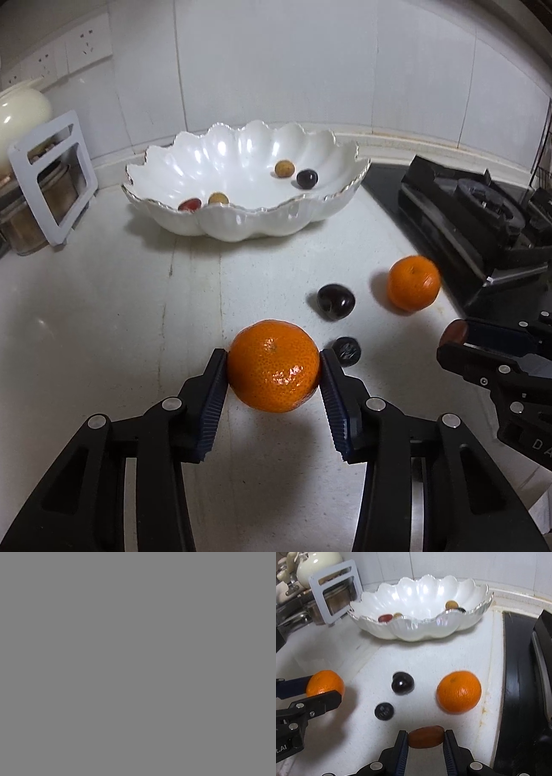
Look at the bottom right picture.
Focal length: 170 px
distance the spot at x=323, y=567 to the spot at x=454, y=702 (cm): 51.3
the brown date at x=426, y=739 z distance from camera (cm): 10.9
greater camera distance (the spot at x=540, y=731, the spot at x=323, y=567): spot at x=323, y=567
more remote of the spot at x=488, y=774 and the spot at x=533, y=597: spot at x=533, y=597
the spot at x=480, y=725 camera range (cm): 15.2
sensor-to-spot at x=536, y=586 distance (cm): 30.5
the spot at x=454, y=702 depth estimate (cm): 15.0
